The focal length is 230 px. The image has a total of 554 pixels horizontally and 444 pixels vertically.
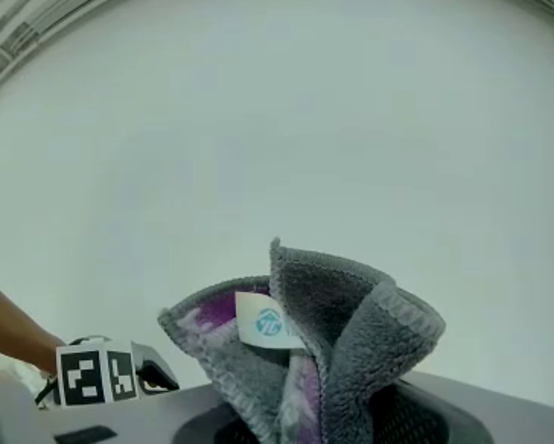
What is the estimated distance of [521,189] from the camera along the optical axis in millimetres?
435

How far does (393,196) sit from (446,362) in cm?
44.6

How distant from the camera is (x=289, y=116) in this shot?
633 millimetres

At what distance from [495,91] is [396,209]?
0.623 metres

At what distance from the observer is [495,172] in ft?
1.531

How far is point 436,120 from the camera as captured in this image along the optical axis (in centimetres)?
54.1

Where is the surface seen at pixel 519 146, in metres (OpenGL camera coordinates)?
(0.738, 0.281, -0.463)

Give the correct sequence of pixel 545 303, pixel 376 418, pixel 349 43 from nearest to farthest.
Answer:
pixel 376 418 → pixel 545 303 → pixel 349 43

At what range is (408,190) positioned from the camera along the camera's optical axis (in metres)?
0.513

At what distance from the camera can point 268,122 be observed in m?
0.641

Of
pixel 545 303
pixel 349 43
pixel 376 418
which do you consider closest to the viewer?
pixel 376 418

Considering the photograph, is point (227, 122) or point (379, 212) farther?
point (227, 122)

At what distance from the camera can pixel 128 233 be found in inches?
25.80

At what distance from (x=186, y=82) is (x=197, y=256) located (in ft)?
1.950

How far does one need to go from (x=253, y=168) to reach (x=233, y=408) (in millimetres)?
589

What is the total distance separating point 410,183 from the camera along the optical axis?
516 mm

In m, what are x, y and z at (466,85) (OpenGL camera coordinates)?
(0.586, 0.488, -0.548)

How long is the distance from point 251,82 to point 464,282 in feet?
2.749

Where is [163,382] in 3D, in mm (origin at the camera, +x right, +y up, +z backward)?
(-193, -240, -309)

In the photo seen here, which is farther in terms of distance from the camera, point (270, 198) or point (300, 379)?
point (270, 198)

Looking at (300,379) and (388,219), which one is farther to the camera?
(388,219)

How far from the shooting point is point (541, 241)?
384 millimetres

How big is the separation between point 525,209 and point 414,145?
0.394 m
